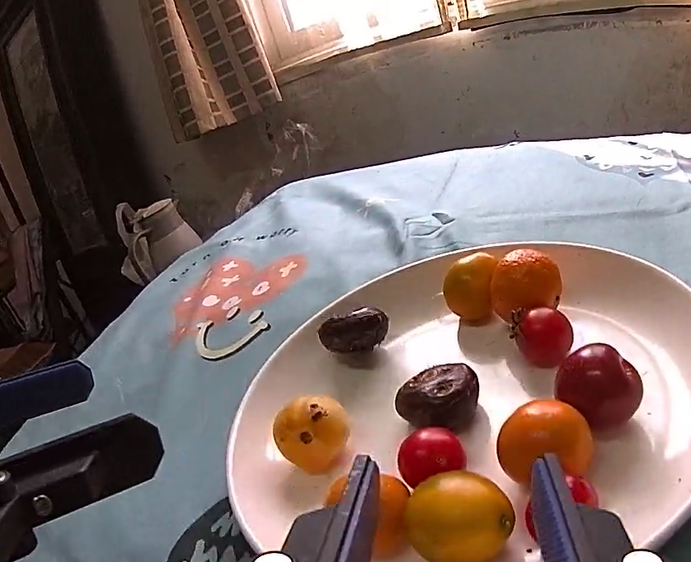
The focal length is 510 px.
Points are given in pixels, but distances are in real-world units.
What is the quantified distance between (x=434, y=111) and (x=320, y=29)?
37.0 centimetres

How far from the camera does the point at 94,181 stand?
1475 millimetres

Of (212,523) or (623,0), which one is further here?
(623,0)

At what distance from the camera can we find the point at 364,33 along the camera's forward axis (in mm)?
1051

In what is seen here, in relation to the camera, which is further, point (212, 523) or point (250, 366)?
point (250, 366)

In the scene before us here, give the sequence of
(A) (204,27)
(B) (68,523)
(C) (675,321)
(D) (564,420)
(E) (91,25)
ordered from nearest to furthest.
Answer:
1. (D) (564,420)
2. (C) (675,321)
3. (B) (68,523)
4. (A) (204,27)
5. (E) (91,25)

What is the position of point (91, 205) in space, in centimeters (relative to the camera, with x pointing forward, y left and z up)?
(154.1, 86.4, 26.6)

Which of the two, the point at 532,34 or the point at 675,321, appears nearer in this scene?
the point at 675,321

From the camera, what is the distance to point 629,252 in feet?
0.98

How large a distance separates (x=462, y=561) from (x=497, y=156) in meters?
0.48

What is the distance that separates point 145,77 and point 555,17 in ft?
3.93

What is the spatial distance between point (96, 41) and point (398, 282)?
1.57m

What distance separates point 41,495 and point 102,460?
0.82 inches

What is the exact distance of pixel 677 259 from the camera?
267mm

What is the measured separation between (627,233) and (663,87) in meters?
0.72

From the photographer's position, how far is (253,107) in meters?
1.18

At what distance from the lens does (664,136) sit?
46.2cm

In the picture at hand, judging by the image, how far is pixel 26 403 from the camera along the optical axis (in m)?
0.18

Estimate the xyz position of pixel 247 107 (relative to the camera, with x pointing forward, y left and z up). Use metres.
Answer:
(1.188, 0.254, 0.424)

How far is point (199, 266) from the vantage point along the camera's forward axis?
574mm

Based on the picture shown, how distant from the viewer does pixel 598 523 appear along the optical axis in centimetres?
8.0

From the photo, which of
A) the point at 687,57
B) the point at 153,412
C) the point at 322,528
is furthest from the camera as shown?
the point at 687,57

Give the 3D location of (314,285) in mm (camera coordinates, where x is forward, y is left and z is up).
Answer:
(418, 26, -3)
